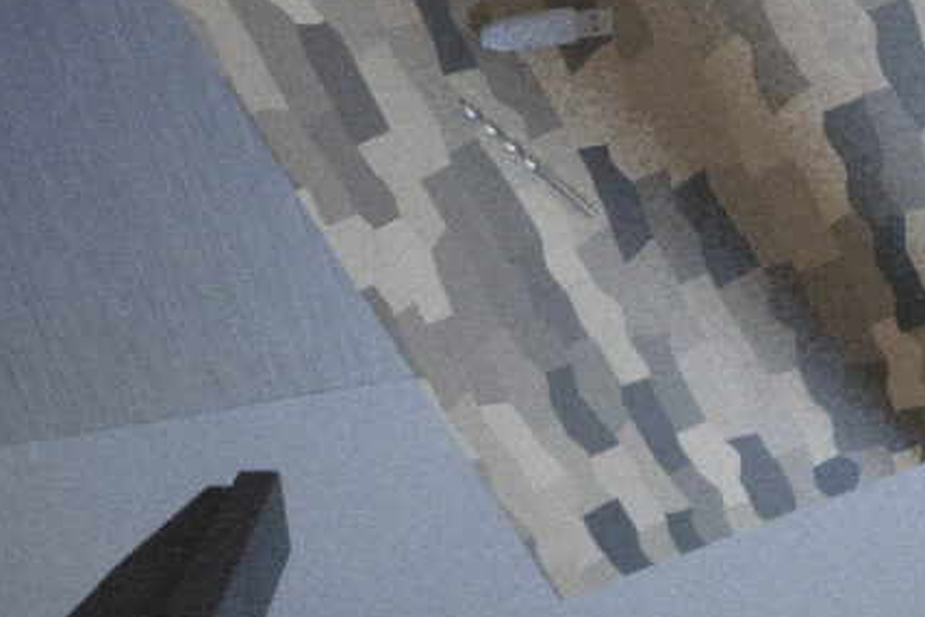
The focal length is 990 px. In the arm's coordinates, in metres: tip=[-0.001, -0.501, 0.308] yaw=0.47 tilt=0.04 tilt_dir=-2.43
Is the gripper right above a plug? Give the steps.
Plug: pixel (546, 29)
Spot straight below the gripper: (605, 109)
Offset right in the picture ≈ -0.020 m
Offset up in the picture ≈ 0.028 m
Picture right, in the arm's axes = (cos(yaw), sin(yaw)) = (cos(0.47), sin(0.47)) = (0.892, 0.453)
Picture up, in the arm's axes = (-sin(yaw), cos(yaw)) = (-0.453, 0.892)
Move = offset right × picture right + offset up × picture up = -0.020 × (0.892, 0.453) + 0.028 × (-0.453, 0.892) = (-0.031, 0.016) m
New position = tip + move = (-0.001, -0.501) + (-0.031, 0.016) = (-0.032, -0.485) m
Distance to move = √((-0.031)² + 0.016²) = 0.035 m
Lined up (within 0.02 m)? 0.035 ≥ 0.02, so no
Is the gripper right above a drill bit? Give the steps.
Drill bit: pixel (533, 164)
Spot straight below the gripper: (605, 109)
Offset right in the picture ≈ -0.025 m
Offset up in the picture ≈ -0.019 m
Picture right, in the arm's axes = (cos(yaw), sin(yaw)) = (cos(0.47), sin(0.47)) = (0.892, 0.453)
Picture up, in the arm's axes = (-sin(yaw), cos(yaw)) = (-0.453, 0.892)
Move = offset right × picture right + offset up × picture up = -0.025 × (0.892, 0.453) + (-0.019) × (-0.453, 0.892) = (-0.014, -0.028) m
New position = tip + move = (-0.001, -0.501) + (-0.014, -0.028) = (-0.015, -0.529) m
Distance to move = √((-0.014)² + (-0.028)²) = 0.031 m
Lined up (within 0.02 m)? 0.031 ≥ 0.02, so no
